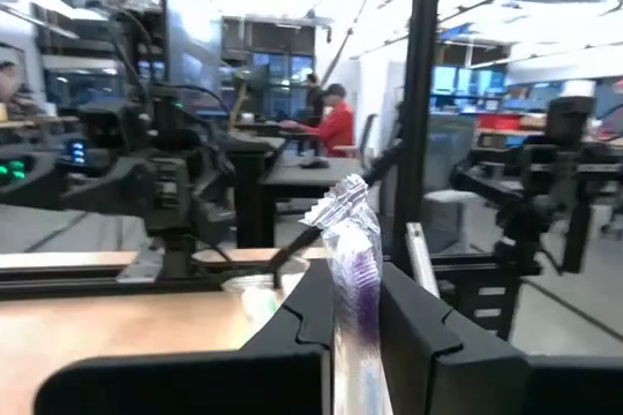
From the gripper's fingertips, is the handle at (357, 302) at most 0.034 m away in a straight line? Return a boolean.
true
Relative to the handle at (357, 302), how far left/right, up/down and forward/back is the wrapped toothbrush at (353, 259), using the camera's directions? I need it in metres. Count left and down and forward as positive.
[0.000, -0.010, 0.009]
